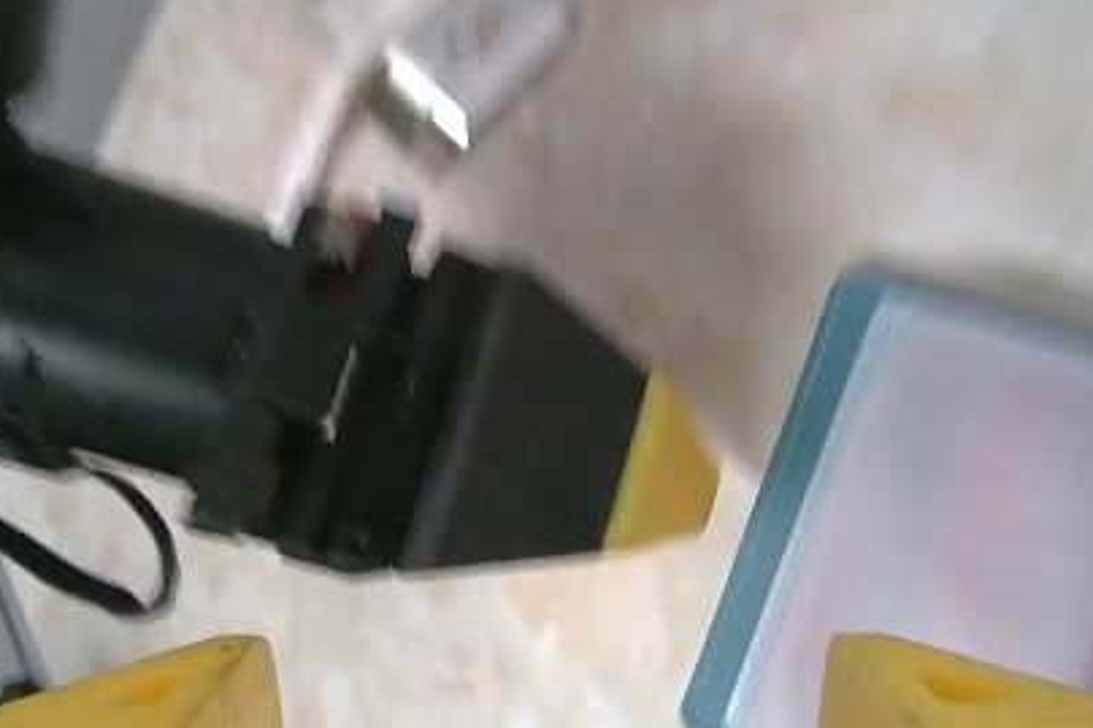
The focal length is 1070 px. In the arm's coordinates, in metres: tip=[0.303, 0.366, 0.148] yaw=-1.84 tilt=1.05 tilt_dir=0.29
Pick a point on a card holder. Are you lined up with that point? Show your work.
Card holder: pixel (1029, 545)
Going straight down, the gripper lands at: (1075, 689)
Error right in the picture: about 0.001 m
Error up in the picture: about 0.024 m
Picture right, in the arm's axes = (cos(yaw), sin(yaw)) = (cos(-1.84), sin(-1.84)) = (-0.266, -0.964)
Picture up, in the arm's axes = (-sin(yaw), cos(yaw)) = (0.964, -0.266)
Move = error right * picture right + error up * picture up = 0.001 * (-0.266, -0.964) + 0.024 * (0.964, -0.266) = (0.023, -0.007) m
New position = tip + move = (0.303, 0.366) + (0.023, -0.007) = (0.326, 0.359) m
Distance to move = sqrt(0.023^2 + (-0.007)^2) = 0.024 m
Lined up (within 0.02 m)? 0.024 >= 0.02, so no
